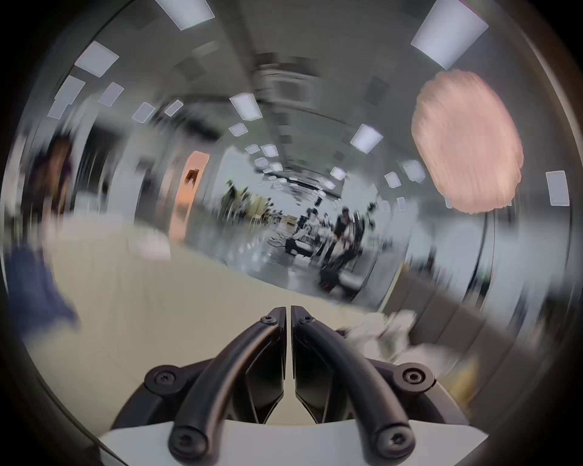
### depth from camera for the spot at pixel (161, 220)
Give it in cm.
It's about 234.2 cm away.

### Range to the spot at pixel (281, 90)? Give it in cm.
Its depth is about 274.2 cm.

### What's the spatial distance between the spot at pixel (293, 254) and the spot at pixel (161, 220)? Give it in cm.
The distance is about 289.1 cm.

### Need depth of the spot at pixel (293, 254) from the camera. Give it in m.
The camera is 4.082 m from the spot at pixel (293, 254).

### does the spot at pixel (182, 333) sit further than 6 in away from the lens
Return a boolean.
true

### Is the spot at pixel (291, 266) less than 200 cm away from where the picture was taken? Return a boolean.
false

